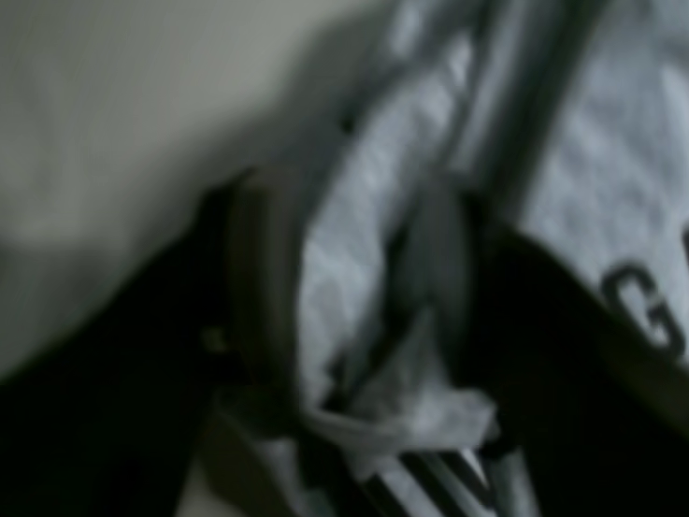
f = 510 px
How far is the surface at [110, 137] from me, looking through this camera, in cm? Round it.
20 centimeters
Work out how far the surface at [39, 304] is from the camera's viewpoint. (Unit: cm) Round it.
20 centimeters
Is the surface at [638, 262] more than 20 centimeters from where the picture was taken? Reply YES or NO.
NO
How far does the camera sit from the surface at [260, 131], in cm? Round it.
20 centimeters
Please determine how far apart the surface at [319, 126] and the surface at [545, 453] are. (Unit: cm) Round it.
15 centimeters
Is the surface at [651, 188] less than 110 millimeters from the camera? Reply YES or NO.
NO
